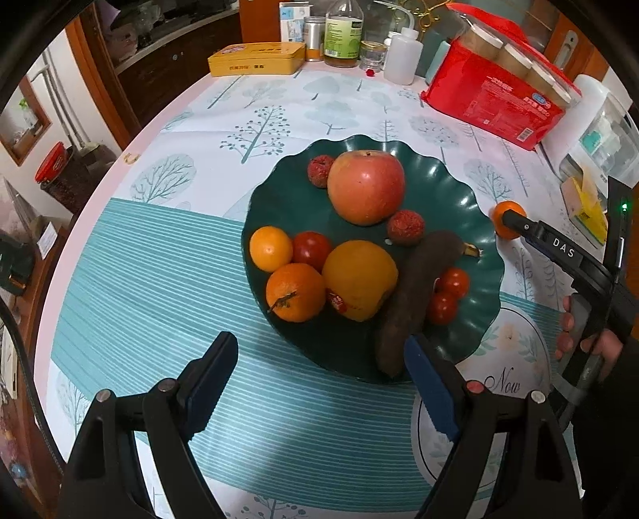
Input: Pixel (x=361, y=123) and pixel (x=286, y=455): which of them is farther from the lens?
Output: Pixel (x=361, y=123) lies farther out.
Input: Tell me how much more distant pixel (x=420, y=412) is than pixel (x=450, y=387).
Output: Pixel (x=420, y=412) is farther by 3.7 in.
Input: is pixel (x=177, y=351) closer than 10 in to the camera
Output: yes
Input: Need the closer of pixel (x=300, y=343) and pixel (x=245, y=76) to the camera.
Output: pixel (x=300, y=343)
